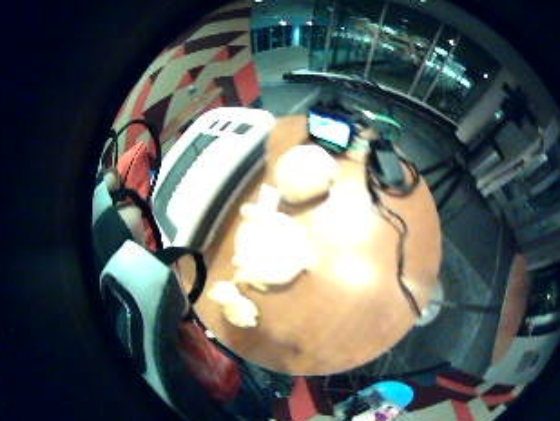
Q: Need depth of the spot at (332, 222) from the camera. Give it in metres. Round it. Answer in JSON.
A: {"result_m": 0.27}
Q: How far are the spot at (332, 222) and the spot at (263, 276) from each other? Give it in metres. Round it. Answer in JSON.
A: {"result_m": 0.17}
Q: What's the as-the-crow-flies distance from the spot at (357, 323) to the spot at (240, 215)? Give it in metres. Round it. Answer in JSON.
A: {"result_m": 0.35}
